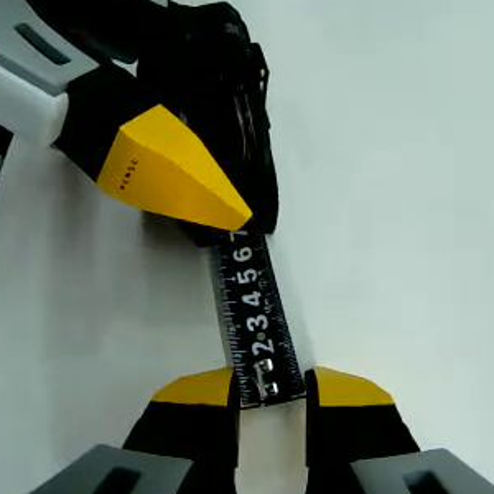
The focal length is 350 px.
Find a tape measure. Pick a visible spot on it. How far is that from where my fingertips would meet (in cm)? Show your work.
Where the fingertips would meet: pixel (285, 356), depth ≈ 12.5 cm
Tape measure: pixel (260, 346), depth ≈ 11.2 cm
Ahead = object depth - fingertip depth = 11.2 - 12.5 = -1.3 cm
Right of the fingertips ≈ -0.9 cm
Down from the fingertips ≈ -1.1 cm
Total distance = sqrt(ahead^2 + right^2 + down^2) = sqrt((-1.3)^2 + (-0.9)^2 + (-1.1)^2) = 1.9 cm
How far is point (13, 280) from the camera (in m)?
0.155
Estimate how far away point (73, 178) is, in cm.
19.0
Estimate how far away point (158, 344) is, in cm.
13.5
